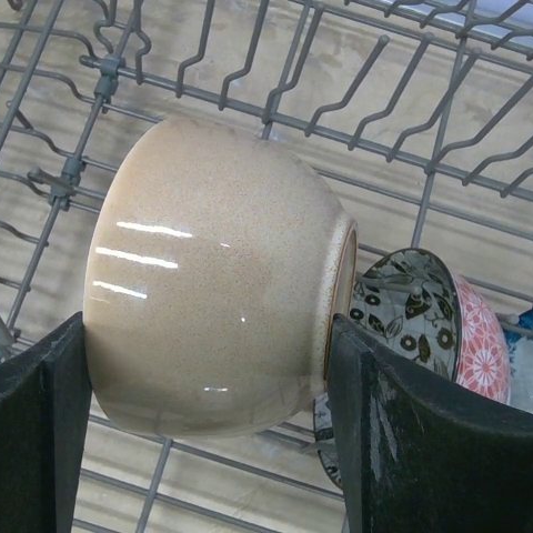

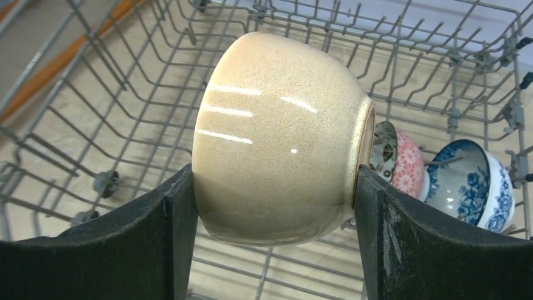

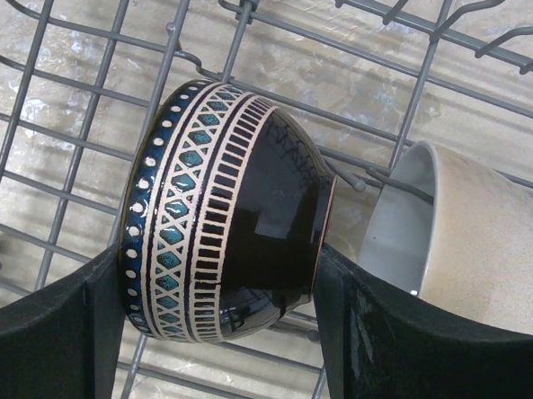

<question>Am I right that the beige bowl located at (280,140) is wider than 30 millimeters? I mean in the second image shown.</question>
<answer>yep</answer>
